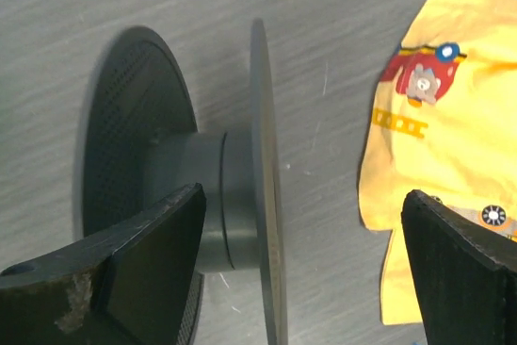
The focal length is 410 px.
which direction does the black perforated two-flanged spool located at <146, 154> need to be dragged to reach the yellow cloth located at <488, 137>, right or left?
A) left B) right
B) right
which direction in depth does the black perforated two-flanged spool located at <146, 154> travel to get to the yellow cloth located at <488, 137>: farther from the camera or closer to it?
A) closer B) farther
B) farther
